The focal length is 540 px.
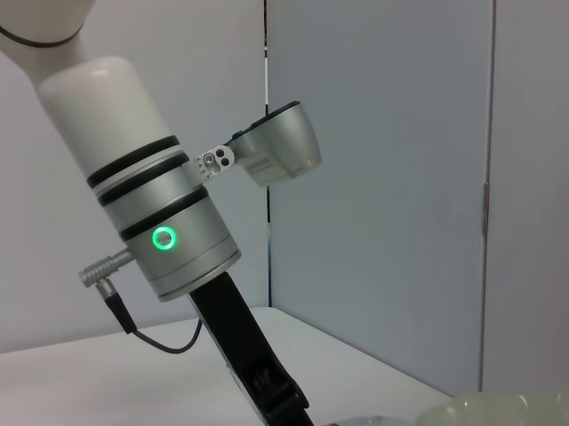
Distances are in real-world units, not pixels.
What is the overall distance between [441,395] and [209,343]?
0.286 m

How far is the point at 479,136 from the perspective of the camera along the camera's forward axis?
1.555 ft

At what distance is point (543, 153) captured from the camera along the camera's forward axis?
0.425 meters

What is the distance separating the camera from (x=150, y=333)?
716mm

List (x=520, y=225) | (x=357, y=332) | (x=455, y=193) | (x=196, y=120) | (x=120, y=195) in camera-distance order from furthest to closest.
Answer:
1. (x=196, y=120)
2. (x=357, y=332)
3. (x=455, y=193)
4. (x=520, y=225)
5. (x=120, y=195)

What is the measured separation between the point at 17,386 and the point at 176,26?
1.561 ft

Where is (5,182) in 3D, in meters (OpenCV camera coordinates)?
(-0.340, -0.038, 0.650)

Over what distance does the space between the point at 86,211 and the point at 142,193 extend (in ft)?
1.476

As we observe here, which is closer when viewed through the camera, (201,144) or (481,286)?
(481,286)

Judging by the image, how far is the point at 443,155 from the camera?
0.512 meters

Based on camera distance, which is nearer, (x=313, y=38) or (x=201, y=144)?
(x=313, y=38)

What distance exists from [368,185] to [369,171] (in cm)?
1.6

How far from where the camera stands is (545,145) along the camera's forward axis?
1.386ft

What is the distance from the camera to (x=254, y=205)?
80.8 cm

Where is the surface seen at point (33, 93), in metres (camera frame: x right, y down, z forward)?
(-0.308, -0.145, 0.652)

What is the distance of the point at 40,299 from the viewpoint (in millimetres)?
684

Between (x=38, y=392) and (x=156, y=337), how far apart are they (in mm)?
173

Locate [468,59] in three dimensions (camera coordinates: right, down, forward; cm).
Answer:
(15.6, -13.6, 47.8)

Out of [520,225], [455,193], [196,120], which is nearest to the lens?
[520,225]

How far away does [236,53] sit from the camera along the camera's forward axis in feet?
2.509

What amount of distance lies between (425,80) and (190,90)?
0.347 metres

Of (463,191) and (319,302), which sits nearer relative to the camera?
(463,191)

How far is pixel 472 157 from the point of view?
0.483 meters
